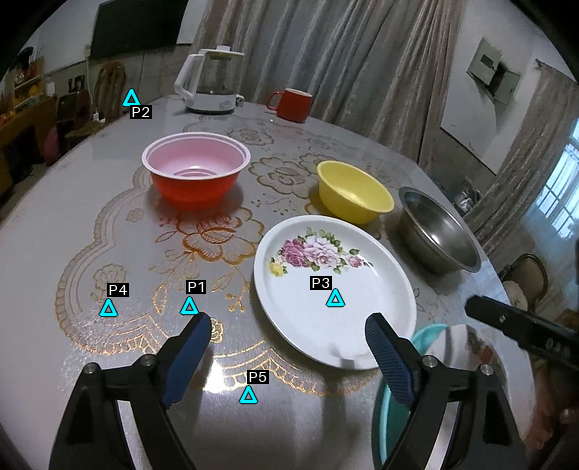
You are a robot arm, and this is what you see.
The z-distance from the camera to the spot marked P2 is 1.243 meters.
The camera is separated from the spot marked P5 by 0.123 meters.
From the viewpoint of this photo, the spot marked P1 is 0.152 meters away.
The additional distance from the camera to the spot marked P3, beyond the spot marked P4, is 0.067 meters.
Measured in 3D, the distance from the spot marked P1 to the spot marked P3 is 0.122 meters.
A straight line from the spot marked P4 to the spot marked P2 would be 2.223 meters long.
